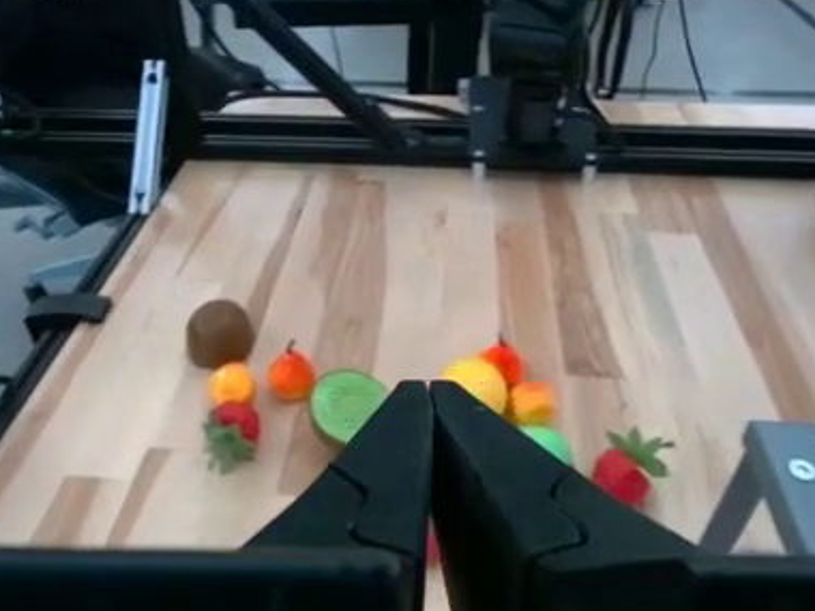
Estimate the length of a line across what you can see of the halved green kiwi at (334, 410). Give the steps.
Real size ~ 4.5 cm
Edge pixels: (318, 432), (363, 374)
Apparent size = sqrt((363 - 318)**2 + (432 - 374)**2) = 73 px
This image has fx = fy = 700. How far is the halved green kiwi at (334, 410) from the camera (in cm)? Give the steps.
Depth = focal length * real size / apparent size = 700 * 4.5 / 73 = 43.2 cm
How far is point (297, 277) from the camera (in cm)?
57.4
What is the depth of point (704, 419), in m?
0.443
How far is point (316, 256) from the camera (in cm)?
59.8
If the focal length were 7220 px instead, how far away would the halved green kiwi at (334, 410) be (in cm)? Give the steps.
Depth = focal length * real size / apparent size = 7220 * 4.5 / 73 = 445.1 cm
